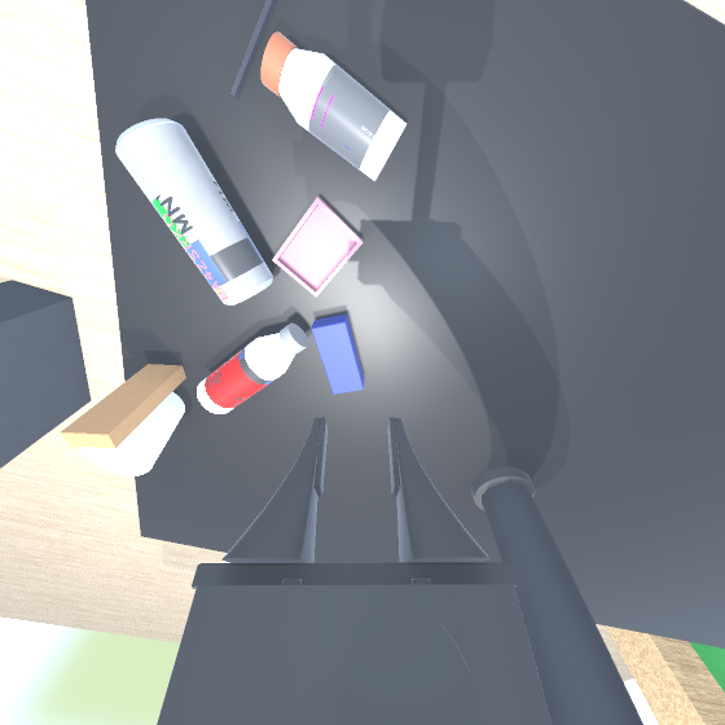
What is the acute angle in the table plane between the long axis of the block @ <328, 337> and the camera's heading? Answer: About 15°
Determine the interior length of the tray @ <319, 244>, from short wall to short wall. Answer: About 0.064 metres
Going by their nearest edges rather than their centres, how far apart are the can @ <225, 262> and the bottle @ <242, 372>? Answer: About 0.043 metres
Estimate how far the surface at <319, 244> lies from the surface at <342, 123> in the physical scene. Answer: About 0.097 metres
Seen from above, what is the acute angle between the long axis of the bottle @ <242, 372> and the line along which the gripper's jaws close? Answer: About 38°
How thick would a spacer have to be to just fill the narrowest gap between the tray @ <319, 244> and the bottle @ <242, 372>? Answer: About 0.038 metres
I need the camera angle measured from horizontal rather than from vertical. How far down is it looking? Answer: About 59°
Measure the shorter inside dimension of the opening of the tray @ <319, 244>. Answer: About 0.047 metres
